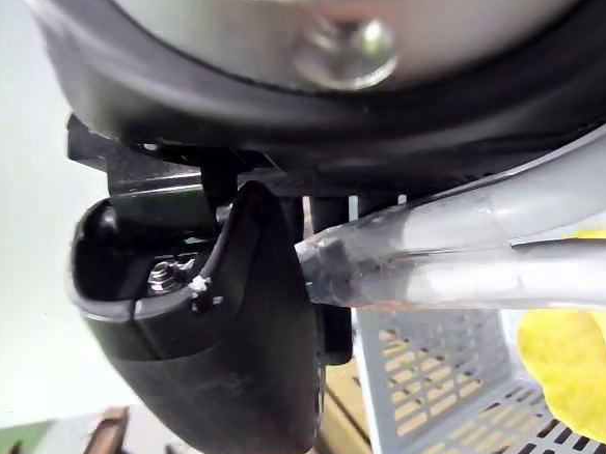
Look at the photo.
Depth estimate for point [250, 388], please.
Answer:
Somewhere near 2.5 inches.
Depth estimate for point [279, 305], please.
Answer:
Somewhere near 2.8 inches.
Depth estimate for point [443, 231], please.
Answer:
Somewhere near 2.4 inches.
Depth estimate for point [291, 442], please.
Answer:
Somewhere near 3.2 inches.
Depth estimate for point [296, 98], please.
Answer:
Somewhere near 2.0 inches.
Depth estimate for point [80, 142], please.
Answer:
Somewhere near 2.6 inches.
